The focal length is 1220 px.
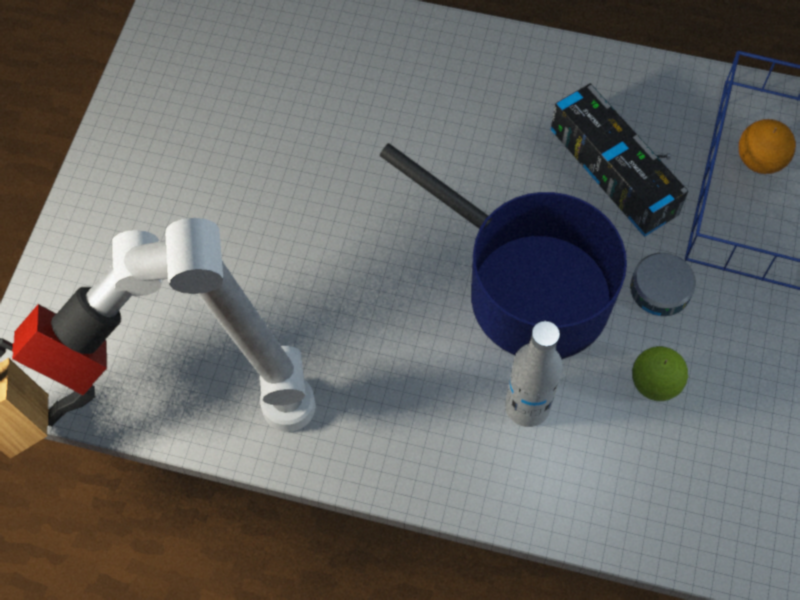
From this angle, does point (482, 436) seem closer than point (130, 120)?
Yes

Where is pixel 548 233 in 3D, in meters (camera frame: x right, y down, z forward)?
(0.209, -0.093, 1.719)

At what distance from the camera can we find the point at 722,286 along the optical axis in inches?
66.77

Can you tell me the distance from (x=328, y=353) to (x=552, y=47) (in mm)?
609

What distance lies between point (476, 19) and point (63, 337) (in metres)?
0.85

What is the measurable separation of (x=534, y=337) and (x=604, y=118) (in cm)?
46.5

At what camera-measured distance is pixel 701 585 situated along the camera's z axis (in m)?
1.51

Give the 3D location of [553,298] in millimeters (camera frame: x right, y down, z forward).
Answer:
(211, -2, 1684)

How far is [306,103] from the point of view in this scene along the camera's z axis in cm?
183.3

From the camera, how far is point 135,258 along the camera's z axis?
1340mm

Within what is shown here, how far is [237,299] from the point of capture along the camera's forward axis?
129.4 cm

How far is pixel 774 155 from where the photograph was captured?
5.637ft

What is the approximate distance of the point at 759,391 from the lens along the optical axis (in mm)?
1627

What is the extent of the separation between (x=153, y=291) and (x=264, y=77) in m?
0.55

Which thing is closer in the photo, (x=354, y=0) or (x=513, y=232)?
(x=513, y=232)

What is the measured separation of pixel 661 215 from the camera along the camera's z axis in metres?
1.70

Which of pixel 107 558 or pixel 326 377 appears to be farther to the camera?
pixel 107 558
